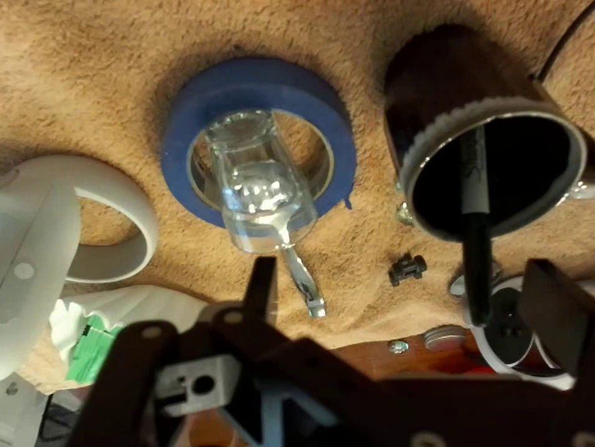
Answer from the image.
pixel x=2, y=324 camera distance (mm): 215
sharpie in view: Yes
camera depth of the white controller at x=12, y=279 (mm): 226
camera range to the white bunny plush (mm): Not found
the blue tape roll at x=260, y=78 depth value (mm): 221
